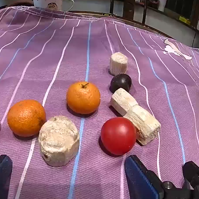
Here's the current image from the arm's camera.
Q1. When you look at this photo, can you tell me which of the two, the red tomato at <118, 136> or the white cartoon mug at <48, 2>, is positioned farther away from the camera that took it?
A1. white cartoon mug

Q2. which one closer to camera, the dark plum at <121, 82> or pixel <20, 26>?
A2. dark plum at <121, 82>

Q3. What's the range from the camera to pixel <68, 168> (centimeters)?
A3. 9.9

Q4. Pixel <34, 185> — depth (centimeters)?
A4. 8.1

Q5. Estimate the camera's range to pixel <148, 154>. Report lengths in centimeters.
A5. 11.9

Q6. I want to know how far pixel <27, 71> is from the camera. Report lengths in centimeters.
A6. 16.9

